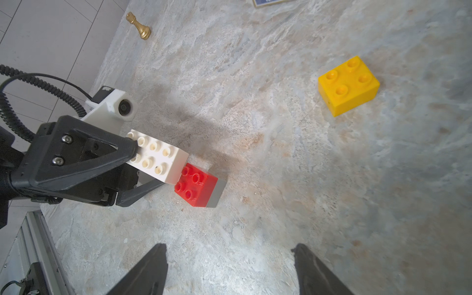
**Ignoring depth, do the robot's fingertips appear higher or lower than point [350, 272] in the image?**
Higher

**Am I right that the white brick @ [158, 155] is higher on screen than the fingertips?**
Yes

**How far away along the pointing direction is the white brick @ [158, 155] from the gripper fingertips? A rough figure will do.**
Approximately 0.08 m

